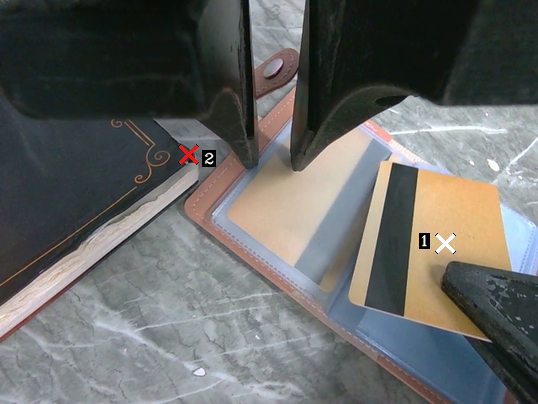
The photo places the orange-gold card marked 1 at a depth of 5.1 in.
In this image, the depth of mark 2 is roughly 4.9 in.
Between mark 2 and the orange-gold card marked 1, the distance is 4.1 in.
